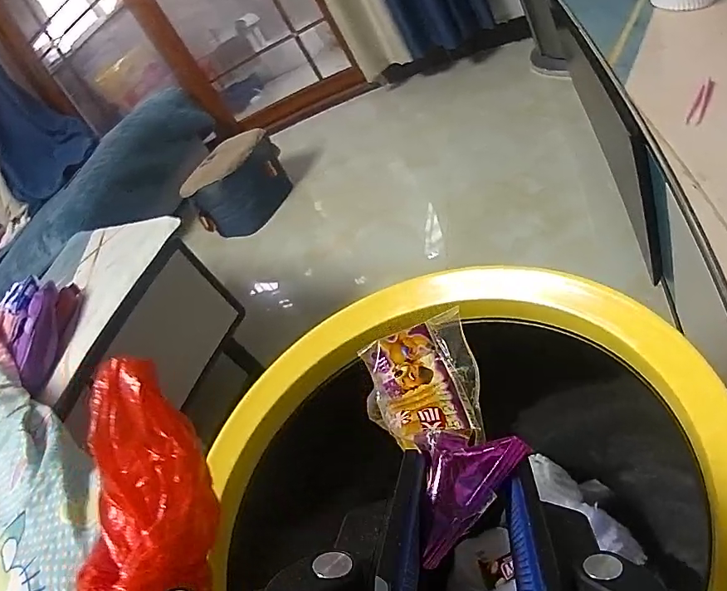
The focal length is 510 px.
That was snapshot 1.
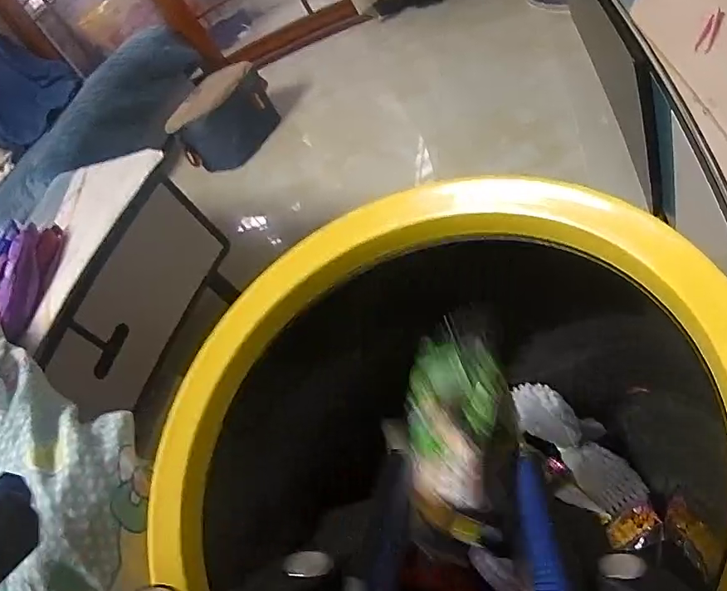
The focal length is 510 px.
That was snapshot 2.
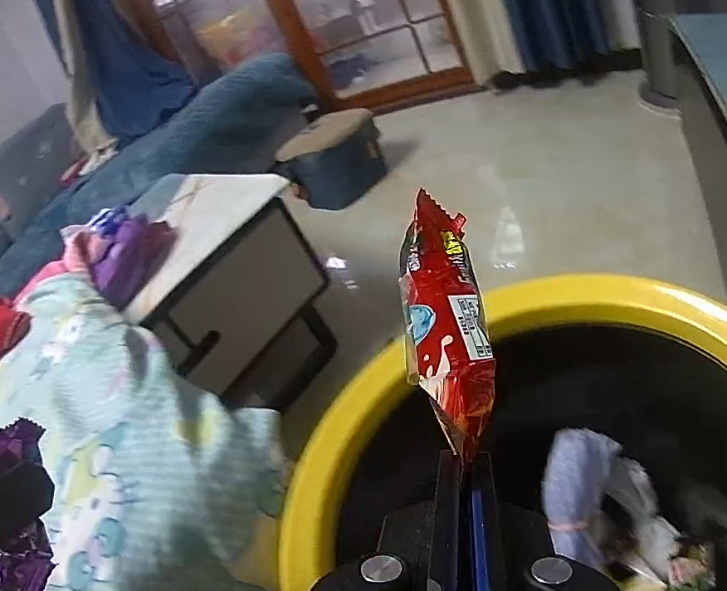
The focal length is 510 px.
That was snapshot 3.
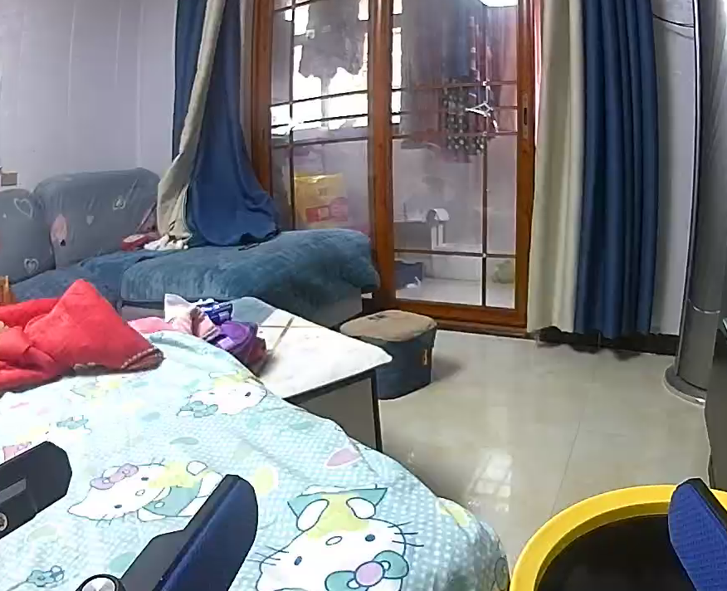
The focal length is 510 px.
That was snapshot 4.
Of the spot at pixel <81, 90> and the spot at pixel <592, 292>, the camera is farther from the spot at pixel <81, 90>.
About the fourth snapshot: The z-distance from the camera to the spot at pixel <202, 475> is 0.379 m.
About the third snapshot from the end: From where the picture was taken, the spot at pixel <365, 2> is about 1.729 m away.
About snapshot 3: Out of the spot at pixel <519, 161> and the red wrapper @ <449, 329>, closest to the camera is the red wrapper @ <449, 329>.
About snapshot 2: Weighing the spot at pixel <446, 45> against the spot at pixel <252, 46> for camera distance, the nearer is the spot at pixel <446, 45>.
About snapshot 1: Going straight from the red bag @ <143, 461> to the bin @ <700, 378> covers 0.198 m.
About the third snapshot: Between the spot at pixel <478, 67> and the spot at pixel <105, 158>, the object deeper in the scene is the spot at pixel <105, 158>.
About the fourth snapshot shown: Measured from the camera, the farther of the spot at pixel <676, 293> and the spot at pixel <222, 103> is the spot at pixel <222, 103>.
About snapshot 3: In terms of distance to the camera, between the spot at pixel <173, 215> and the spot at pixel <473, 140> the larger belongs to the spot at pixel <473, 140>.
